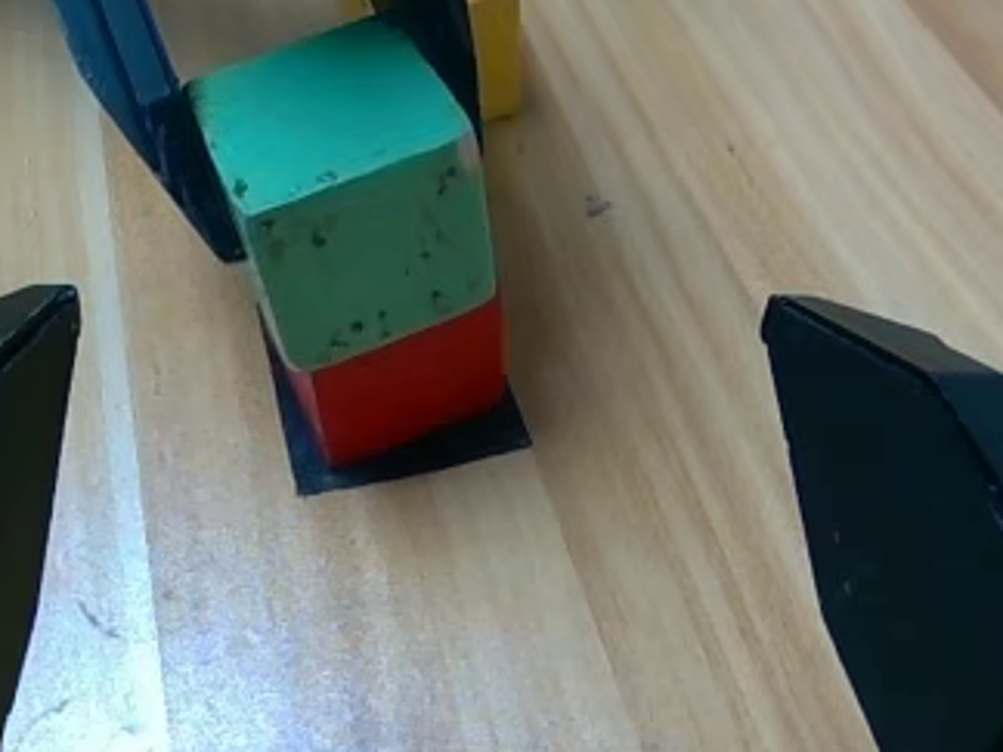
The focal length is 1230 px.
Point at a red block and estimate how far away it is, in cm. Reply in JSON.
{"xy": [400, 385], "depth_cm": 24.2}
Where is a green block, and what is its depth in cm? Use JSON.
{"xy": [338, 196], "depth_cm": 20.2}
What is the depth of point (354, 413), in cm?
24.3
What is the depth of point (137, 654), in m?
0.233
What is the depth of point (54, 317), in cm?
11.8
